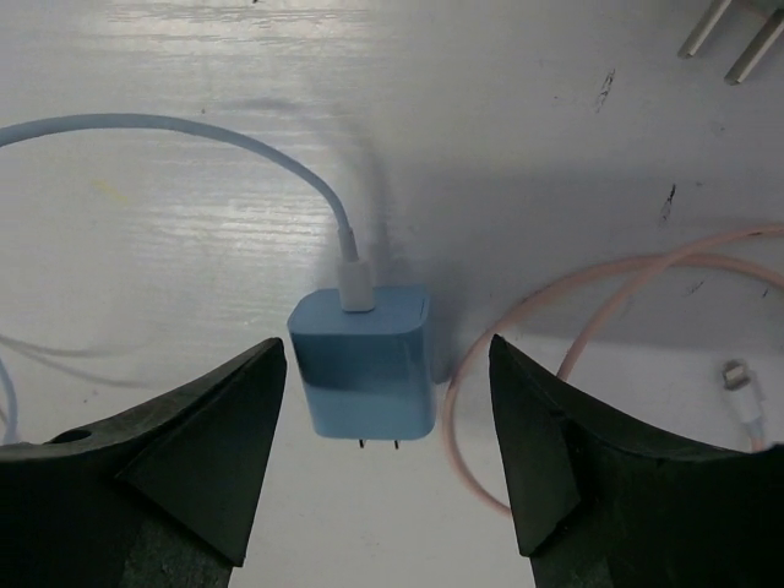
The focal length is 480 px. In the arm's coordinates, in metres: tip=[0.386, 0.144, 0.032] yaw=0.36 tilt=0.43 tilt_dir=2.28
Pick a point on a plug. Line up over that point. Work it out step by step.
Plug: pixel (363, 361)
Spot straight below the gripper: (384, 351)
Gap right in the image ≈ -0.005 m
Gap up in the image ≈ 0.002 m
Image right, in the arm's axes = (cos(yaw), sin(yaw)) = (cos(0.36), sin(0.36)) = (0.936, 0.352)
Image up, in the arm's axes = (-sin(yaw), cos(yaw)) = (-0.352, 0.936)
Move = gap right × image right + gap up × image up = -0.005 × (0.936, 0.352) + 0.002 × (-0.352, 0.936) = (-0.005, 0.000) m
New position = tip + move = (0.386, 0.144) + (-0.005, 0.000) = (0.381, 0.144) m
Distance to move = √((-0.005)² + 0.000²) = 0.005 m
Lined up already (within 0.02 m)? 0.005 < 0.02, so yes
